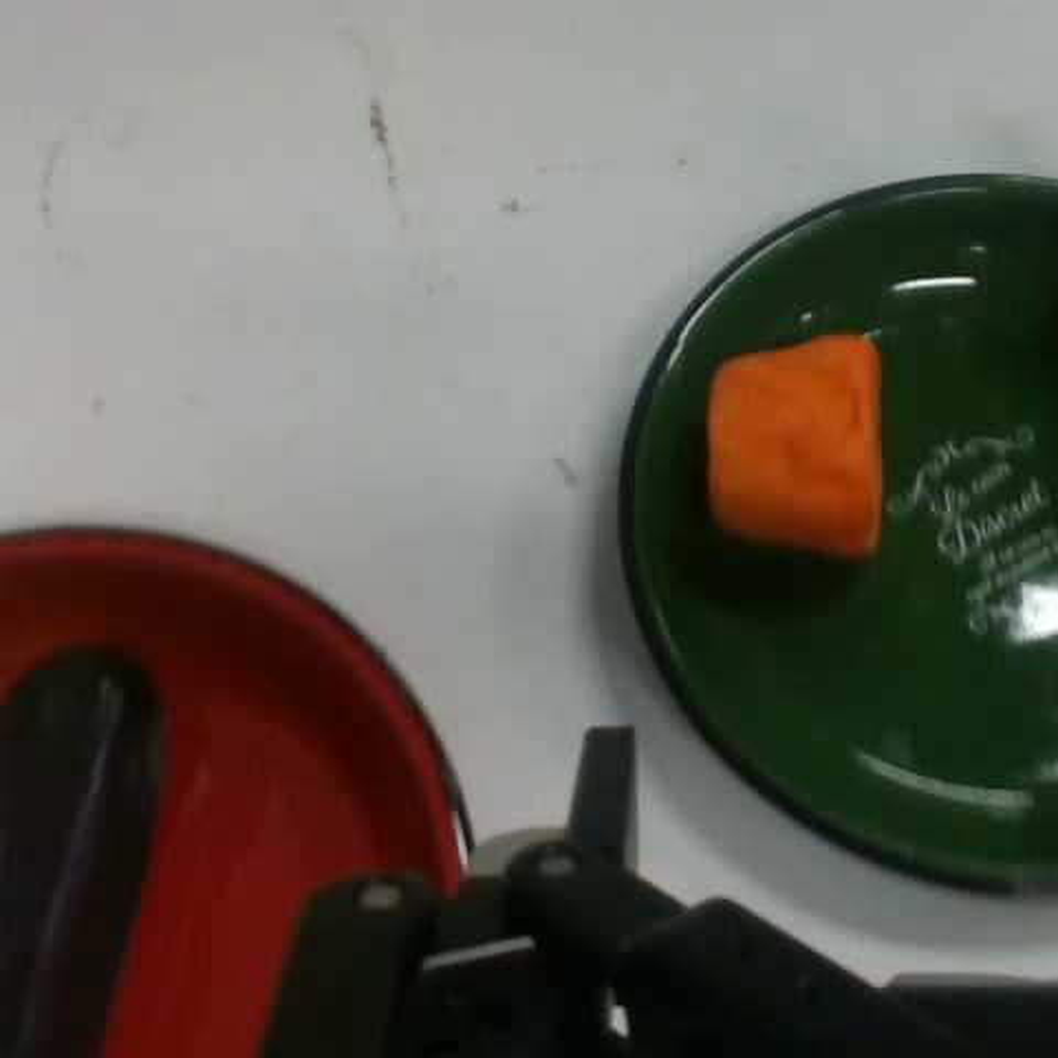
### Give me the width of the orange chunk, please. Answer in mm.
48 millimeters

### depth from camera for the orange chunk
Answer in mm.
369 millimeters

